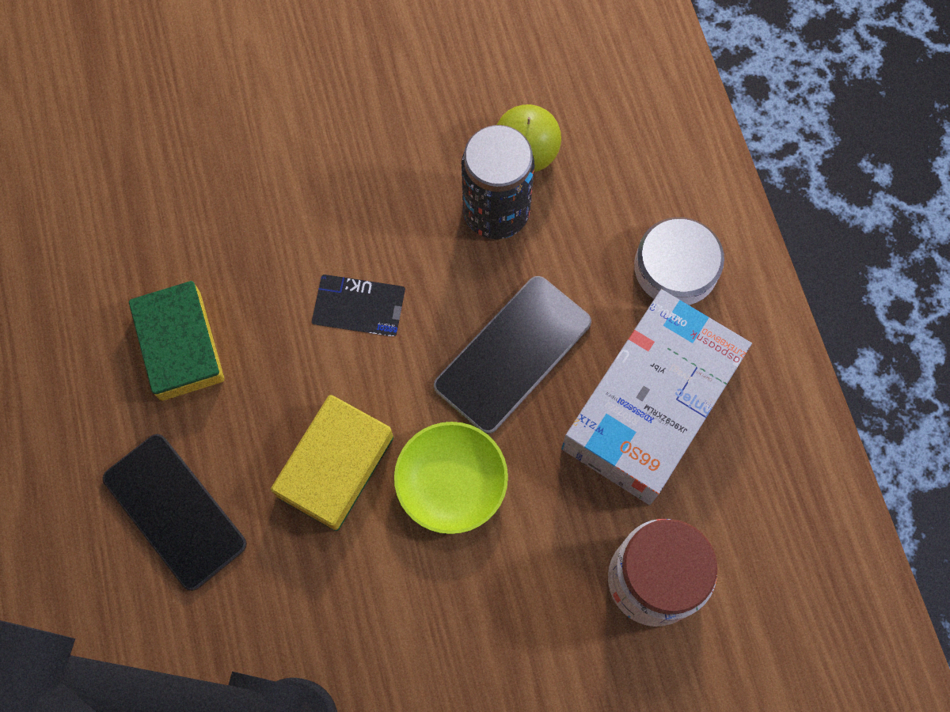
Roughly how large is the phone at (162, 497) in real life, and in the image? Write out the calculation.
Physical span: about 14.4 cm
Edge pixels: (128, 454), (220, 570)
Span in the image = sqrt((220 - 128)^2 + (570 - 454)^2) = 148 px
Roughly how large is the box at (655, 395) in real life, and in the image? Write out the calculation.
Physical span: about 17.8 cm
Edge pixels: (604, 476), (705, 316)
Span in the image = sqrt((705 - 604)^2 + (476 - 316)^2) = 189 px
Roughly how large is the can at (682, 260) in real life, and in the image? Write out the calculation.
Physical span: about 8.5 cm
Edge pixels: (636, 252), (723, 267)
Span in the image = sqrt((723 - 636)^2 + (267 - 252)^2) = 88 px
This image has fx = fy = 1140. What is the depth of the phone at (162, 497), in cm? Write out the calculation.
Depth = focal length * physical span / span in the image = 1140 * 14.4 / 148 = 110.9 cm
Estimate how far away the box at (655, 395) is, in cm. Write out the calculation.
Depth = focal length * physical span / span in the image = 1140 * 17.8 / 189 = 107.4 cm
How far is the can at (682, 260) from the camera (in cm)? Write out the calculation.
Depth = focal length * physical span / span in the image = 1140 * 8.5 / 88 = 110.1 cm
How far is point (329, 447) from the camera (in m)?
1.062
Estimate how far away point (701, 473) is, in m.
1.089
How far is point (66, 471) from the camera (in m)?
1.092
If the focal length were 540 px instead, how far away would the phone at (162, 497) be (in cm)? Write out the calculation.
Depth = focal length * physical span / span in the image = 540 * 14.4 / 148 = 52.5 cm
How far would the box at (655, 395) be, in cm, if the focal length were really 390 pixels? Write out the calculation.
Depth = focal length * physical span / span in the image = 390 * 17.8 / 189 = 36.7 cm
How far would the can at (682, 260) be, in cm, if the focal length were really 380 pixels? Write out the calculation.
Depth = focal length * physical span / span in the image = 380 * 8.5 / 88 = 36.7 cm
